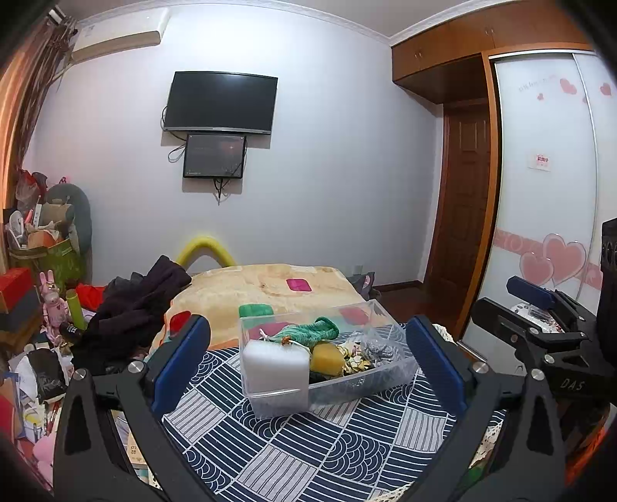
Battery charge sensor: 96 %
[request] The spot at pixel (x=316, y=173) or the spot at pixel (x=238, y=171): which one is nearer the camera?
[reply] the spot at pixel (x=238, y=171)
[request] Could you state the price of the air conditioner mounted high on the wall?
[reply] The photo cannot show its price.
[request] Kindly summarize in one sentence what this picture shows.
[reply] The picture shows a household room viewed from between gripper fingers, with an open container of mixed items on a patterned cloth and various belongings piled nearby.
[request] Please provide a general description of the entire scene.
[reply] The photo shows a cluttered room in which a clear plastic bin of assorted items rests on a dark blue and white patterned cloth. Two dark screens are mounted on the pale wall behind it, with piles of belongings on the left and a white sliding door decorated with pink hearts on the right. Black gripper parts with blue pads extend into the foreground.
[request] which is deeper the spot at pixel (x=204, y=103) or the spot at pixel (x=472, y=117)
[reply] The spot at pixel (x=472, y=117) is more distant.
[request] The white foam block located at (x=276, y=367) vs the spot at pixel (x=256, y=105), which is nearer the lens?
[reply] I'd say the white foam block located at (x=276, y=367).
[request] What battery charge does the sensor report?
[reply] 96 %
